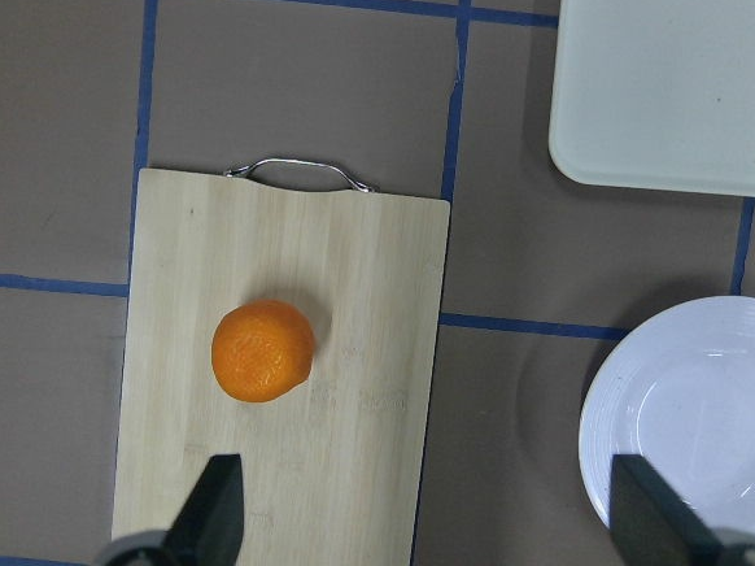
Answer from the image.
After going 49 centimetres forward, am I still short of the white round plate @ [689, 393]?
Nope.
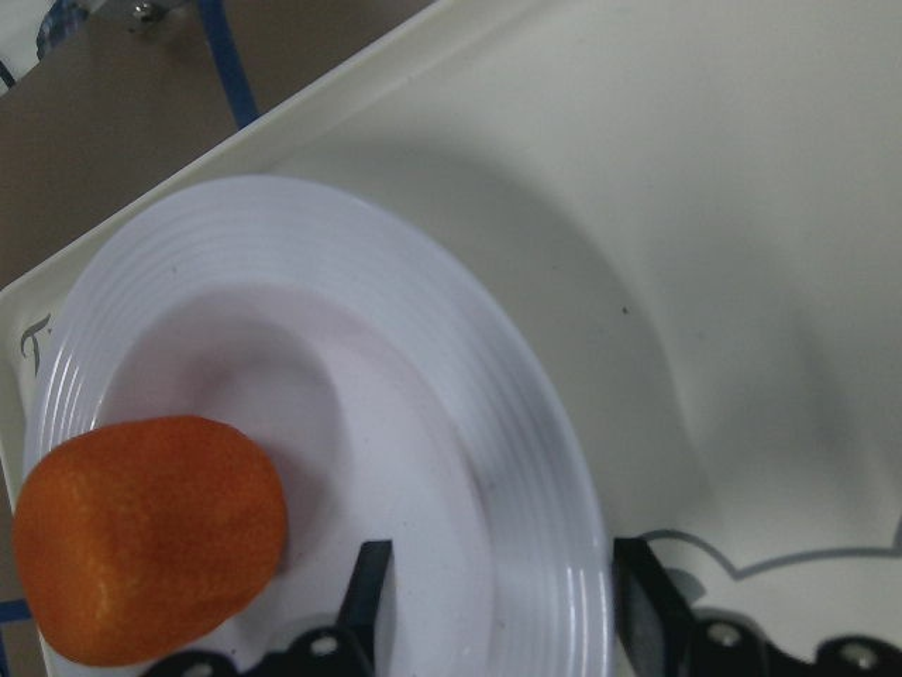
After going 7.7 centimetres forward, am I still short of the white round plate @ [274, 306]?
Nope.
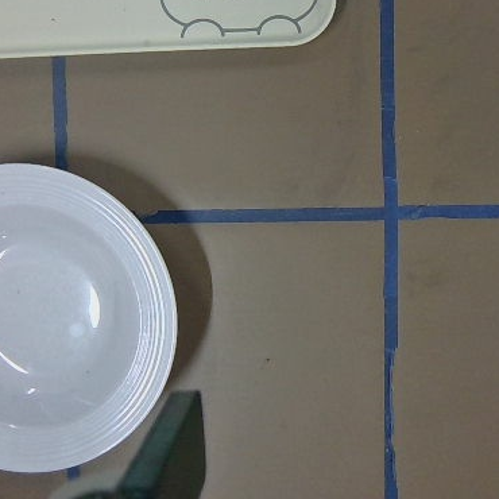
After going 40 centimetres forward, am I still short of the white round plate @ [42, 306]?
Nope.
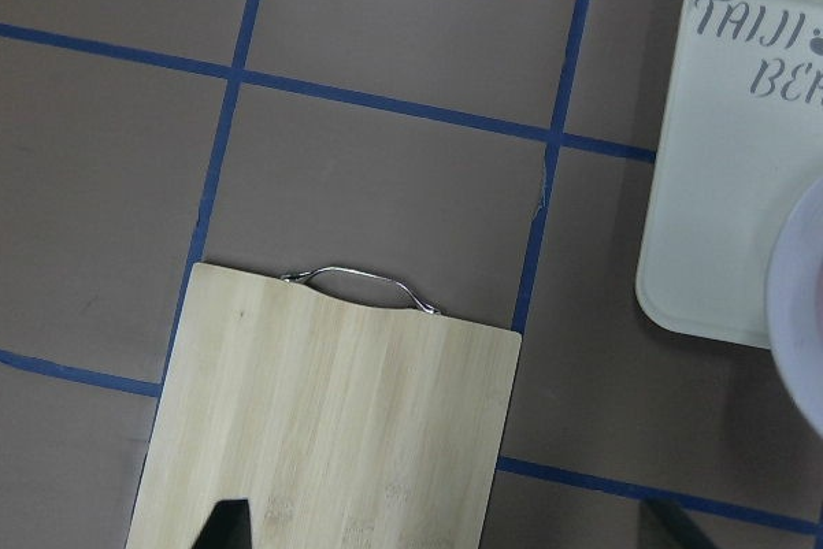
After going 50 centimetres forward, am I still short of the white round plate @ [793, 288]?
Nope.
